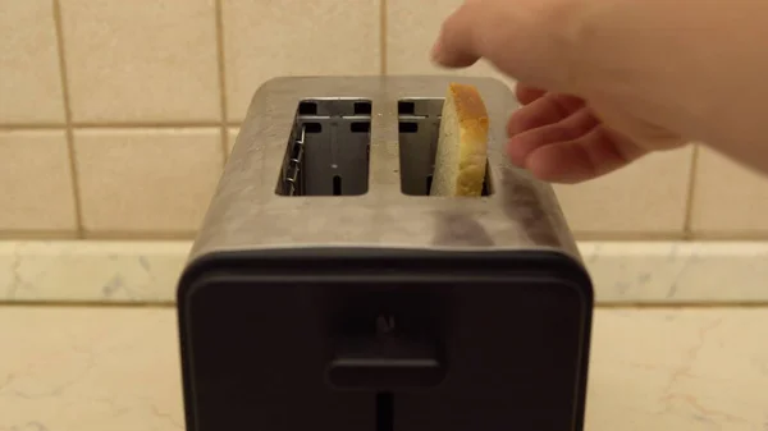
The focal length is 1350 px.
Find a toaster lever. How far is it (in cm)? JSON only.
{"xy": [385, 361], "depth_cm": 58.5}
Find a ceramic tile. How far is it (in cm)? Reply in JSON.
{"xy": [146, 178], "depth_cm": 98.0}
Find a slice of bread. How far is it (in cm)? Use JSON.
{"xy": [461, 143], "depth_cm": 65.7}
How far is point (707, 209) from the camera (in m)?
0.98
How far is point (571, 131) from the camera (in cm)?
68.6
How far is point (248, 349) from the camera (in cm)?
59.6
